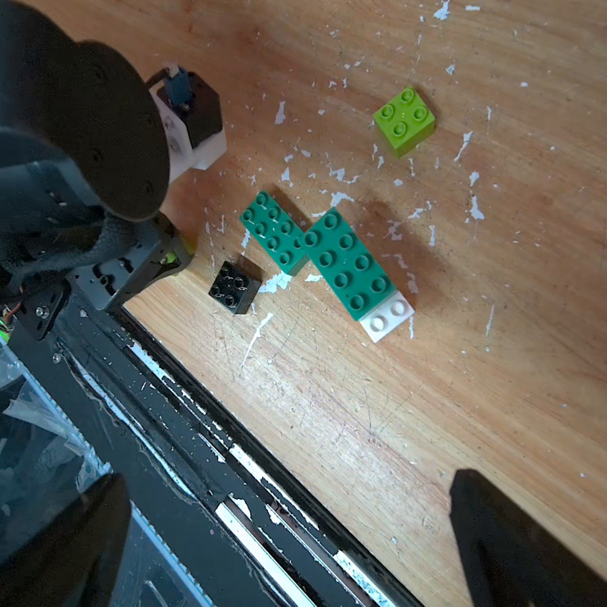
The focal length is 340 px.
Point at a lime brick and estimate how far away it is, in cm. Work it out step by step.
Location: (405, 119)
Edge pixels: (390, 101), (420, 142)
Size in the image = sqrt((420 - 390)^2 + (142 - 101)^2) = 51 px
True size ≈ 3.5 cm
Distance from the camera = focal length * true size / size in the image = 340 * 3.5 / 51 = 23.3 cm
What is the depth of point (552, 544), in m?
0.066
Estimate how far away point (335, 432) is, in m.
0.265
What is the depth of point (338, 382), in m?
0.266
